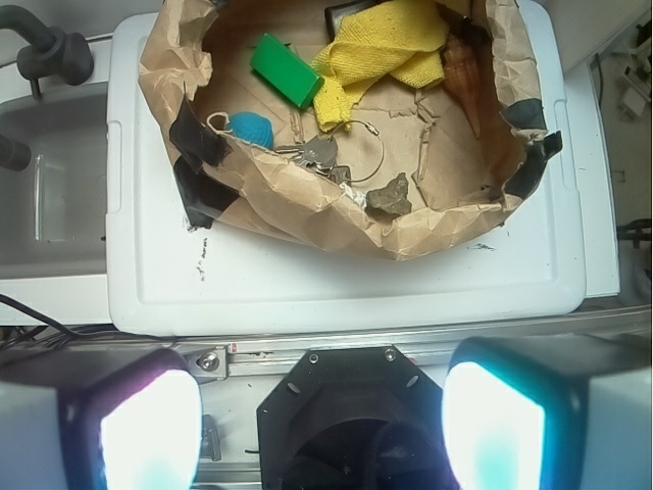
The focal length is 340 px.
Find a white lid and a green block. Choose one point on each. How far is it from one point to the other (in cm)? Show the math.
White lid: pixel (338, 282), depth: about 28.2 cm
Green block: pixel (286, 68), depth: about 26.9 cm
Gap in the image plane: about 17.9 cm
Depth gap = 28.2 - 26.9 = 1.3 cm
Straight-line distance = sqrt(gap in the image plane^2 + depth gap^2) = sqrt(17.9^2 + 1.3^2) = 17.9 cm
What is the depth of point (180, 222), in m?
0.29
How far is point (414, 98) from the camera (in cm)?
28.2
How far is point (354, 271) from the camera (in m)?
0.28
